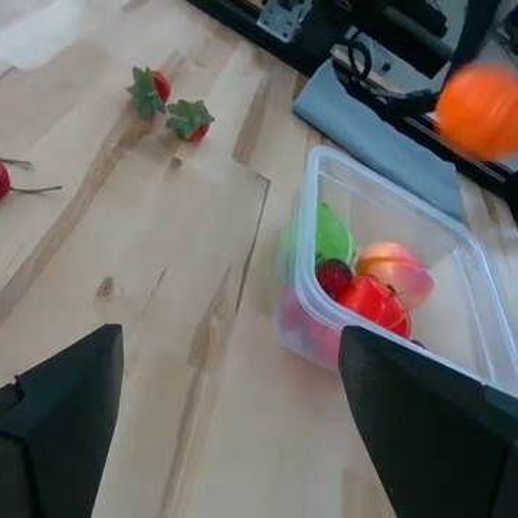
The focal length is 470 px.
the large red strawberry at (150, 88) width (real) ... 3 centimetres
